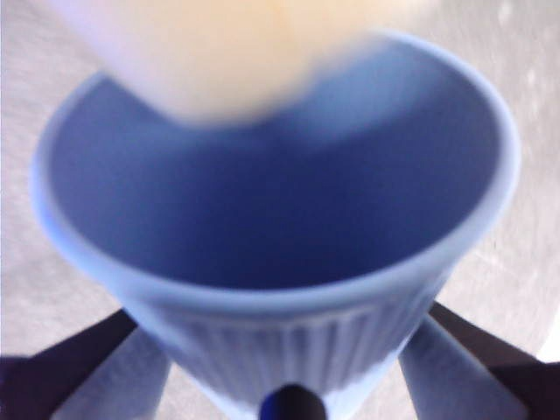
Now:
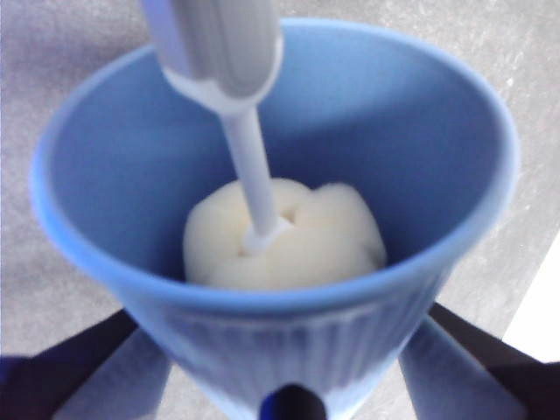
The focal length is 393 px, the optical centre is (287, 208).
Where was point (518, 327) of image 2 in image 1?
out of view
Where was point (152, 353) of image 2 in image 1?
moved
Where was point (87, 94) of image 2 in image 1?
moved
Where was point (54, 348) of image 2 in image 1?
on the gripper
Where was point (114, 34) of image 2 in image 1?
out of view
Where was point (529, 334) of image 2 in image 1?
out of view
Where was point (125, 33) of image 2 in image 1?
out of view
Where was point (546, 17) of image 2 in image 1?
out of view
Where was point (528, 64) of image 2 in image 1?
out of view
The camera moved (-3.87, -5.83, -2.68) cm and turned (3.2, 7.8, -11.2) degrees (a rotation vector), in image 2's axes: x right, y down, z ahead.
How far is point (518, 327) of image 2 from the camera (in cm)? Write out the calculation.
Match in image 1: out of view, so can't triangulate
Depth ≈ 71.6 cm
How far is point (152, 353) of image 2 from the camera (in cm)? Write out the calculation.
Match in image 1: it moved, so can't triangulate
Depth ≈ 8.8 cm
